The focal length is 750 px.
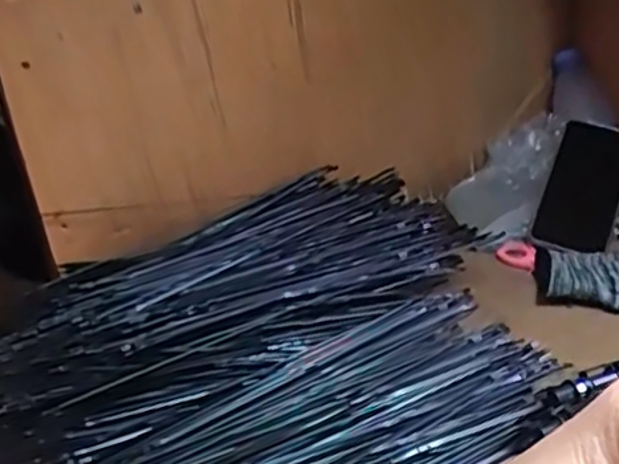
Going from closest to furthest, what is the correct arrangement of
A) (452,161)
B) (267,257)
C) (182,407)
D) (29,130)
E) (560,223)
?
(182,407)
(267,257)
(29,130)
(560,223)
(452,161)

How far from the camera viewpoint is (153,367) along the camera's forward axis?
0.54 m

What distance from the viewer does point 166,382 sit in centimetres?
54.2

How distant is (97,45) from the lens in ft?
1.97

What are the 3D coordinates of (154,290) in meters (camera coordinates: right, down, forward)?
(-0.117, 0.045, 0.571)

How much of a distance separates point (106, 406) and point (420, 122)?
444mm

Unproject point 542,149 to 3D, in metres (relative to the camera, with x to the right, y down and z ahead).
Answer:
(0.251, -0.089, 0.796)

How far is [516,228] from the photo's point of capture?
746 mm

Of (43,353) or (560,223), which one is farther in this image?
(560,223)

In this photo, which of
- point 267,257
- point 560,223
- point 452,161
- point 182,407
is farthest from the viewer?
point 452,161

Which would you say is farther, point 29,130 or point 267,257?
point 29,130

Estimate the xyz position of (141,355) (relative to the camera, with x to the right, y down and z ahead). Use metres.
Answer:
(-0.120, 0.089, 0.539)

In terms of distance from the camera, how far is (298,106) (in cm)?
71.8

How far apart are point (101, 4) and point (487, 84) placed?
16.76 inches

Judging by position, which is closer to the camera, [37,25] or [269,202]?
[37,25]

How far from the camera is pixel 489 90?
82.5cm

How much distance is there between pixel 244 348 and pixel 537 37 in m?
0.50

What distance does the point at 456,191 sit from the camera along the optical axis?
0.81 meters

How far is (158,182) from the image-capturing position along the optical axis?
0.70 meters

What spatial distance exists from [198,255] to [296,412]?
0.16m

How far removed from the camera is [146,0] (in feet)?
1.95

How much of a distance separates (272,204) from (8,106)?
9.41 inches

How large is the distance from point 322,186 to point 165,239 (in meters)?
0.16
